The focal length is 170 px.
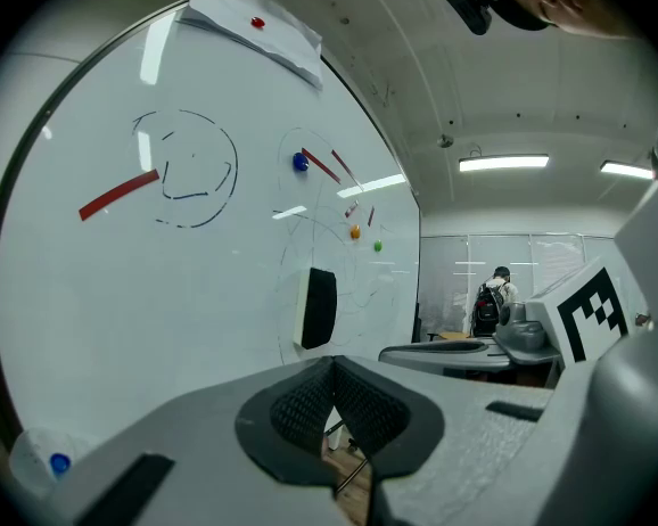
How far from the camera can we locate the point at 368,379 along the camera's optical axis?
0.073 meters

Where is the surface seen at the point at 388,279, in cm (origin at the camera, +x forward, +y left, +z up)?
(51.9, -18.7, -5.1)

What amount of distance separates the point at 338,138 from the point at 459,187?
10.402ft

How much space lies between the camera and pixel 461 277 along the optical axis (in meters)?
2.555

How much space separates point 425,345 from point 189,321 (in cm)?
23.9

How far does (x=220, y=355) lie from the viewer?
154mm

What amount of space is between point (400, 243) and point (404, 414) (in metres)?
0.629

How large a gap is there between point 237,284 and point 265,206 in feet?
0.332

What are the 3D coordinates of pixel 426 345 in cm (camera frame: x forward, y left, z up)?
(15.2, -10.1, -8.5)

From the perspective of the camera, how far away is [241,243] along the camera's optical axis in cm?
18.2

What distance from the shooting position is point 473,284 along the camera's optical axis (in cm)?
242.2

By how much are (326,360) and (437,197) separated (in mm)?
3651

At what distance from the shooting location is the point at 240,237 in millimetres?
181

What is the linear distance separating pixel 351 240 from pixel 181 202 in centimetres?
29.2

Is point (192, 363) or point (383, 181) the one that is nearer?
point (192, 363)

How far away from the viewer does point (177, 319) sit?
126 mm

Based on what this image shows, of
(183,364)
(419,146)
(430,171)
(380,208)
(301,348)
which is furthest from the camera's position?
(430,171)

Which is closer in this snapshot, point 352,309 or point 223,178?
point 223,178

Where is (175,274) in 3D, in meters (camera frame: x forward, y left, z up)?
(0.128, 0.142, -0.009)

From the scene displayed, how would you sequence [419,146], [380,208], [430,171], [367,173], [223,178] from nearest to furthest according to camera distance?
[223,178], [367,173], [380,208], [419,146], [430,171]

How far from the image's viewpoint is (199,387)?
0.130 meters

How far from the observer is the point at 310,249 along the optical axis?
26.4 cm

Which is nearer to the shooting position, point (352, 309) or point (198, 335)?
point (198, 335)
